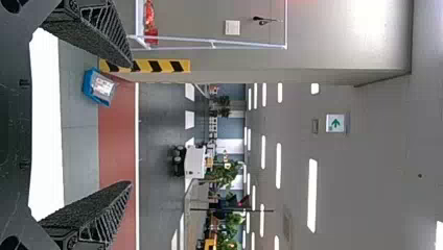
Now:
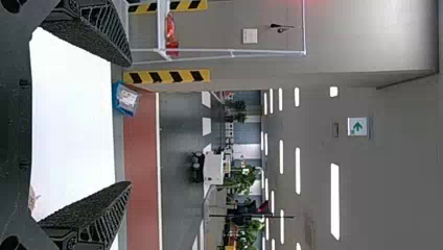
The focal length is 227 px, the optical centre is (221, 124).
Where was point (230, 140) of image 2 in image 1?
[213, 134]
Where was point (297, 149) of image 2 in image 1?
[278, 145]
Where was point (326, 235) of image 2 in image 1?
[303, 228]
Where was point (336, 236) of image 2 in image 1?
[312, 229]
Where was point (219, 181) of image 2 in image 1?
[201, 175]
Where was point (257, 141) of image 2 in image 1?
[240, 136]
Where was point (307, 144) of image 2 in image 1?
[288, 139]
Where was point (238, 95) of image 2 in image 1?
[223, 90]
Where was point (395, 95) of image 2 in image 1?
[371, 93]
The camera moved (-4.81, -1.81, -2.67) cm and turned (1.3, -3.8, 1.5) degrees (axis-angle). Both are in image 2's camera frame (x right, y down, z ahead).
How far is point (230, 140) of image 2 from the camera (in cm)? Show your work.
Same point in image 1: (213, 134)
Lens distortion: small
With the camera's turn undone = (213, 134) rotated by (-1.3, 3.8, -1.5) degrees = (228, 139)
Disparity in x = 228 - 230 = -2 px, too small to triangulate
Depth ≈ 1096.3 cm
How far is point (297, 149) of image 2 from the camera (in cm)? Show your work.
Same point in image 1: (278, 145)
Lens distortion: small
With the camera's turn undone = (278, 145) rotated by (-1.3, 3.8, -1.5) degrees = (295, 149)
Disparity in x = 295 - 297 = -2 px, too small to triangulate
Depth ≈ 631.9 cm
